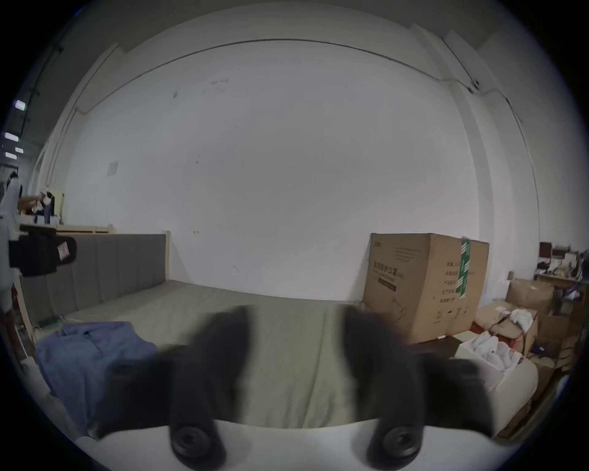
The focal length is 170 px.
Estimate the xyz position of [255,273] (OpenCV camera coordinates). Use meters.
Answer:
(-0.263, 0.252, 1.144)

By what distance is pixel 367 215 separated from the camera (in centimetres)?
114.7

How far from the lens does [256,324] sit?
2.348 feet

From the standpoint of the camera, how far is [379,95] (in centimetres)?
112.6

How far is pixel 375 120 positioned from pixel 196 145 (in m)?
1.48

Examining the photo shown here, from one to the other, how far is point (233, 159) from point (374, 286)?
1304mm

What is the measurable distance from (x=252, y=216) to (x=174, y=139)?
1068mm

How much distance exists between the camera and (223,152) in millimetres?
1148

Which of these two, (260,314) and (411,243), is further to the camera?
(260,314)

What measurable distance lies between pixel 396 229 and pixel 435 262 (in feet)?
2.06

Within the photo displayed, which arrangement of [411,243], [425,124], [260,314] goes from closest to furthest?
1. [411,243]
2. [260,314]
3. [425,124]

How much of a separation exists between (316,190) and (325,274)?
57.3 cm

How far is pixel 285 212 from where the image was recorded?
1150mm

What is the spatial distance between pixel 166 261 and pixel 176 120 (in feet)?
4.19

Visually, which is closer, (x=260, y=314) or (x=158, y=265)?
(x=260, y=314)

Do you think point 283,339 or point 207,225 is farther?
point 207,225

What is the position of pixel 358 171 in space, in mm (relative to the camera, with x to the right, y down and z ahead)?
(462, -464, 1144)

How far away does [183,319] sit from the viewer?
0.62 m

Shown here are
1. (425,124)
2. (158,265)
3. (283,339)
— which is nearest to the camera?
(283,339)

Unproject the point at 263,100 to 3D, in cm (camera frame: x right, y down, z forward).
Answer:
(-25.4, -112.3, 115.4)

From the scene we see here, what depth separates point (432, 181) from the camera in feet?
3.67

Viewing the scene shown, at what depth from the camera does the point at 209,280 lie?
3.733ft

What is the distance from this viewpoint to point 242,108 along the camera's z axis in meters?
1.15
